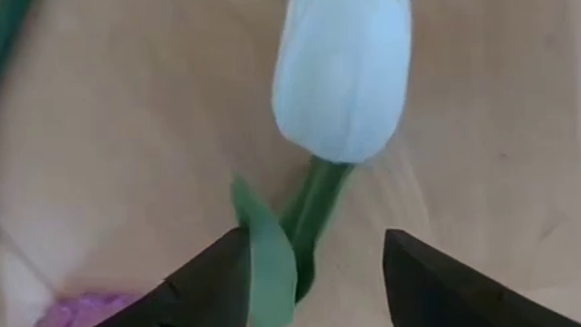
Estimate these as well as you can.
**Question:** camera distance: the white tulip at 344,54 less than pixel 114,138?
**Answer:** Yes.

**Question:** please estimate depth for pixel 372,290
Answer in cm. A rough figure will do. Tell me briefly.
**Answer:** From the lens, pixel 372,290 is about 15 cm away.

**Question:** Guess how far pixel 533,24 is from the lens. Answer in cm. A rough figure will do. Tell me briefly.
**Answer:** From the lens, pixel 533,24 is about 11 cm away.

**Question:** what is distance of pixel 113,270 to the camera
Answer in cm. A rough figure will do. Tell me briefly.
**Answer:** Pixel 113,270 lies at roughly 15 cm from the camera.

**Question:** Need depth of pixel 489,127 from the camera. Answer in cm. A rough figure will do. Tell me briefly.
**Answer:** The distance from the camera to pixel 489,127 is 12 cm.

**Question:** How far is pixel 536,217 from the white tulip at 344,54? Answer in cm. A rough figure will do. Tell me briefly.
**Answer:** distance from pixel 536,217 to the white tulip at 344,54 is roughly 9 cm

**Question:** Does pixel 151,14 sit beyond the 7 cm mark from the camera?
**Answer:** Yes.

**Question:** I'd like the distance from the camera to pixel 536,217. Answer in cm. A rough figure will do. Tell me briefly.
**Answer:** The estimated depth of pixel 536,217 from the camera is 14 cm.

